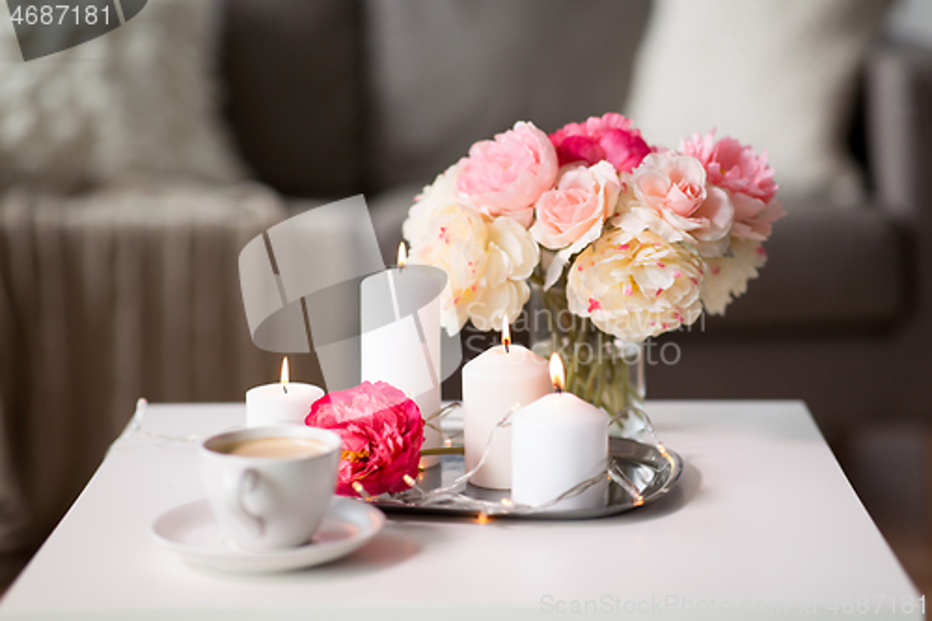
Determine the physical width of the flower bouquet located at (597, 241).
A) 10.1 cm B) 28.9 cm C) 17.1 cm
B)
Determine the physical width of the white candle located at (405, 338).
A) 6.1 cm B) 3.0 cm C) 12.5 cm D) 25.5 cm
A)
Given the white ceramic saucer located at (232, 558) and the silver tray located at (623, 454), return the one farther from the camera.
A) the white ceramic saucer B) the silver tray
B)
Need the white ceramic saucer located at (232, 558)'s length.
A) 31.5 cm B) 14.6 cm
B)
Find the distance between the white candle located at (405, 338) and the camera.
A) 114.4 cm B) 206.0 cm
A)
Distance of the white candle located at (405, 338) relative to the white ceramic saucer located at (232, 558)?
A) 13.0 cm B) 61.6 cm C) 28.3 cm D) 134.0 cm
C)
